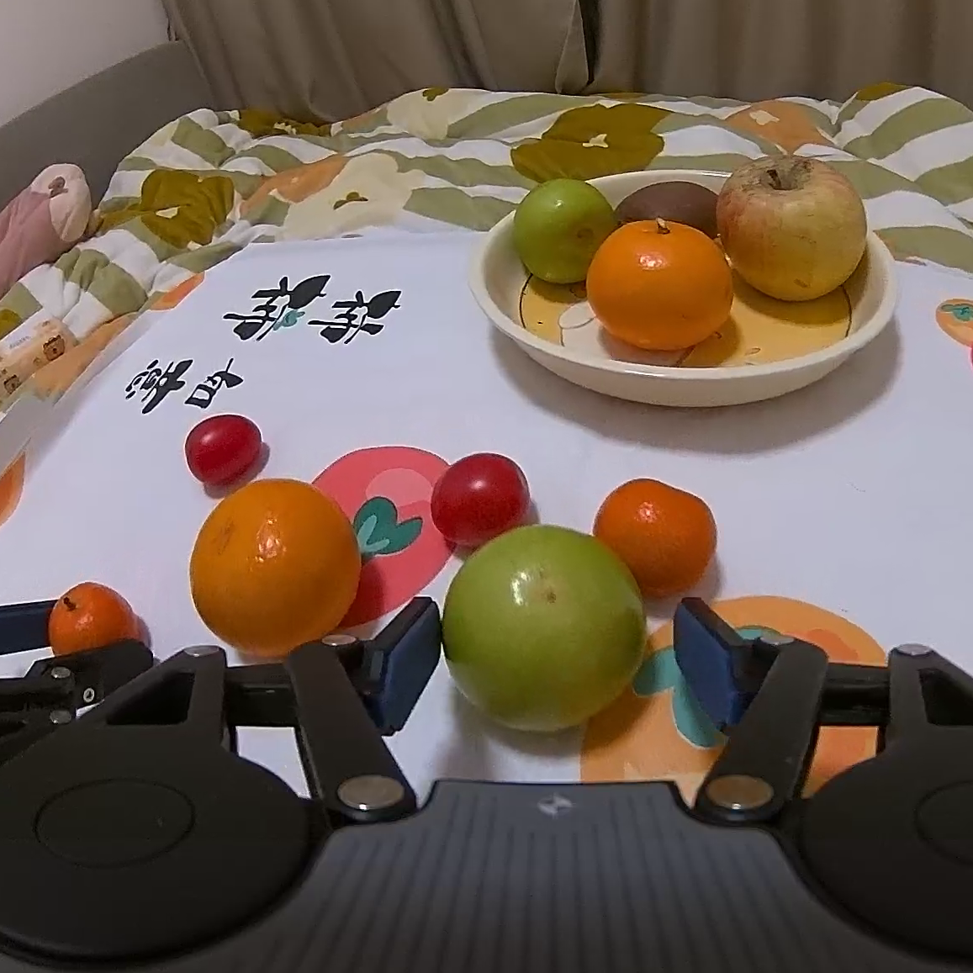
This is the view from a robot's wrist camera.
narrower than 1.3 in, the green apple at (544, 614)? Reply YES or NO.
NO.
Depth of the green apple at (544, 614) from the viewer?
About 4.9 in.
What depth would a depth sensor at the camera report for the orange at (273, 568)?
About 6.6 in.
